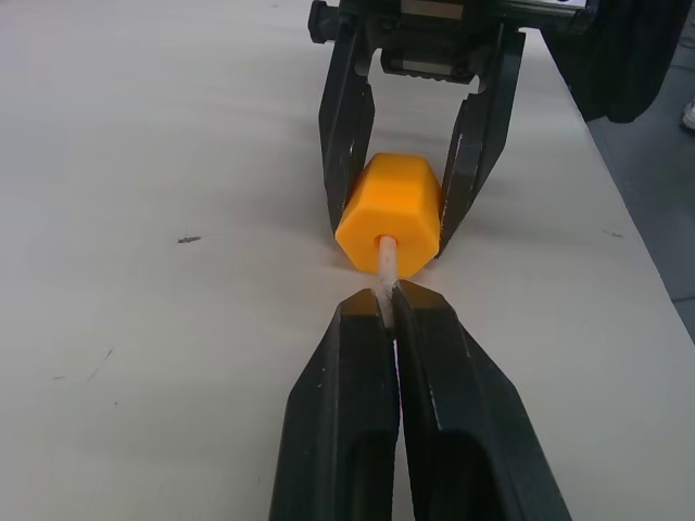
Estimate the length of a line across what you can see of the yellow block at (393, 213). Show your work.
True size ≈ 3.0 cm
Endpoints: (347, 206), (440, 222)
Size in pixels = √((440 - 347)² + (222 - 206)²) = 94 px
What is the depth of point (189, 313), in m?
0.130
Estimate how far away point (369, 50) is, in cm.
14.8
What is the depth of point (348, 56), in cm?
13.9
